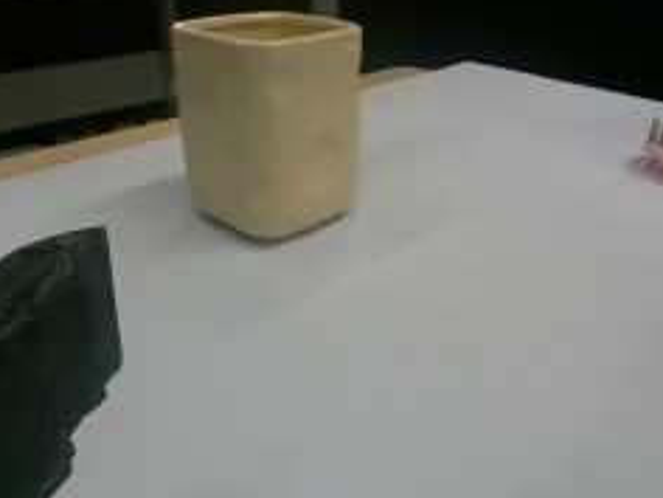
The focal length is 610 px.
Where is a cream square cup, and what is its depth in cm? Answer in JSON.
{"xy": [265, 66], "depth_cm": 28.8}
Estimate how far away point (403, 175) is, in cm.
43.7
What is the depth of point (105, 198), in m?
0.387
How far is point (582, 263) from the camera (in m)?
0.332
